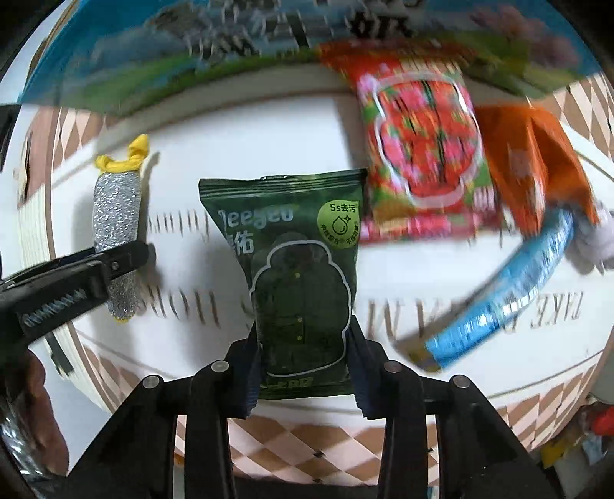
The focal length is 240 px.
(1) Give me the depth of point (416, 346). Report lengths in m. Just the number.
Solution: 0.117
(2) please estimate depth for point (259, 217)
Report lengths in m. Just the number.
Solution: 0.085
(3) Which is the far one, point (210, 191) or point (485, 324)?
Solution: point (485, 324)
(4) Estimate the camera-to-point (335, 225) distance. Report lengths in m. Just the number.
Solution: 0.088
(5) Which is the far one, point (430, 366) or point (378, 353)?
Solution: point (430, 366)
